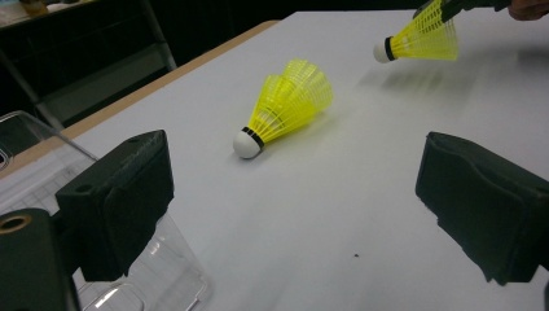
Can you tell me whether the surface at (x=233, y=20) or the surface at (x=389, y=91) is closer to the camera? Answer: the surface at (x=389, y=91)
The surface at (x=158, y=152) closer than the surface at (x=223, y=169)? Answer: yes
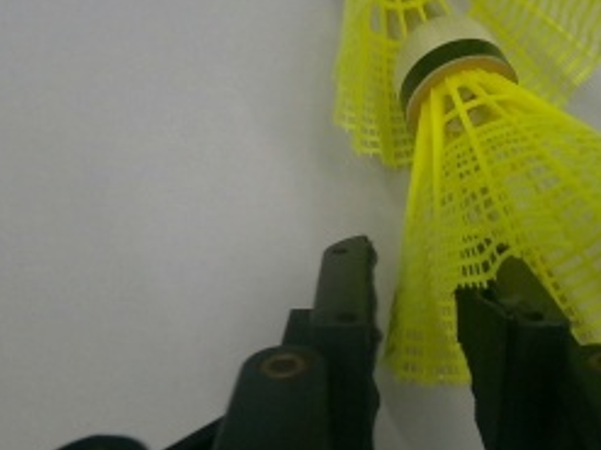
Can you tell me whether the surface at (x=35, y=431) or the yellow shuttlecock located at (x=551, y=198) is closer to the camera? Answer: the yellow shuttlecock located at (x=551, y=198)
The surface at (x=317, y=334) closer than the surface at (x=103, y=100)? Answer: yes
